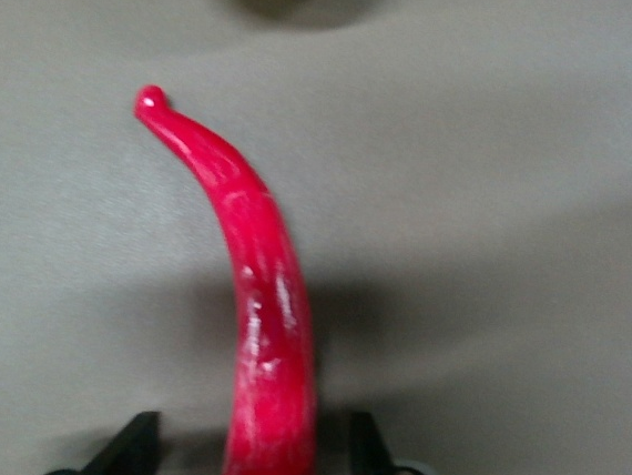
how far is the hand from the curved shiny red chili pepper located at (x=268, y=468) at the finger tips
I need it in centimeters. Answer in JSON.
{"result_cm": 4.2}
